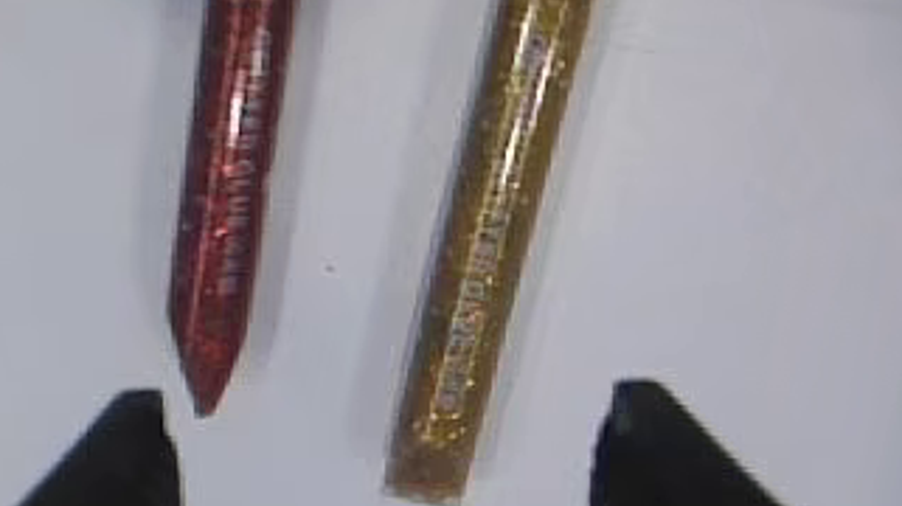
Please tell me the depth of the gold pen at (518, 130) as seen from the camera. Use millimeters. Roughly 211 mm.
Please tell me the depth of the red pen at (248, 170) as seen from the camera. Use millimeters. Roughly 220 mm.
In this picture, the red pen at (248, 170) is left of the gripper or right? Left.
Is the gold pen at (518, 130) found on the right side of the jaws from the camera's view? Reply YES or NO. YES.
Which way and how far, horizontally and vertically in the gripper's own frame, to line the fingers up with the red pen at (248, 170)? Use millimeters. Left: 19 mm; down: 22 mm.
